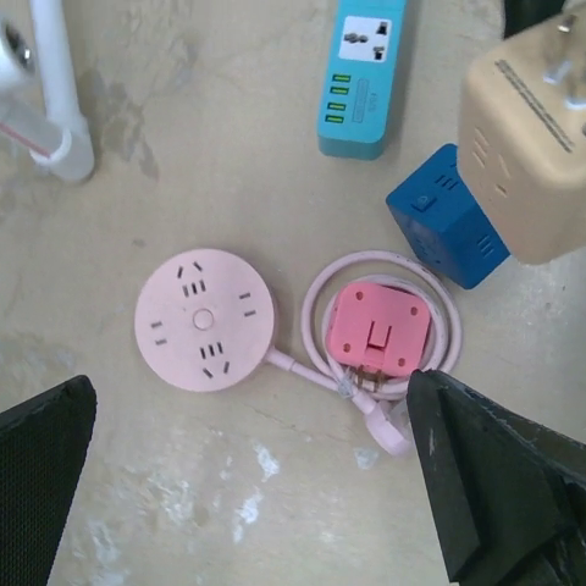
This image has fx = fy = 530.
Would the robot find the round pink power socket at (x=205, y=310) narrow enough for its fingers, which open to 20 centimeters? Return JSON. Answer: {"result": true}
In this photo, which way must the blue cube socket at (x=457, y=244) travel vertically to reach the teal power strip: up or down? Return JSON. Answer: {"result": "up"}
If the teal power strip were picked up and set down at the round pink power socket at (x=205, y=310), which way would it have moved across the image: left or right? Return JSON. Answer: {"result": "left"}
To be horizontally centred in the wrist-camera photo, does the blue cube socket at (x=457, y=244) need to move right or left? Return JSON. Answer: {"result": "left"}
